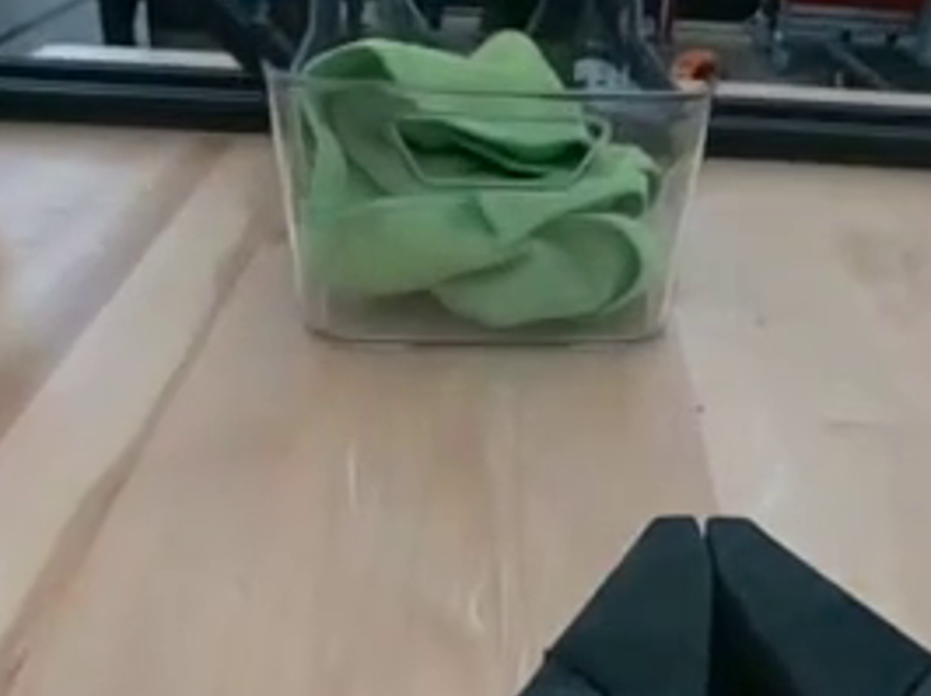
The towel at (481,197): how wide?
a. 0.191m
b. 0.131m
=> b.
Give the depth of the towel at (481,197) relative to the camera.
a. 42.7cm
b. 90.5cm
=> a.
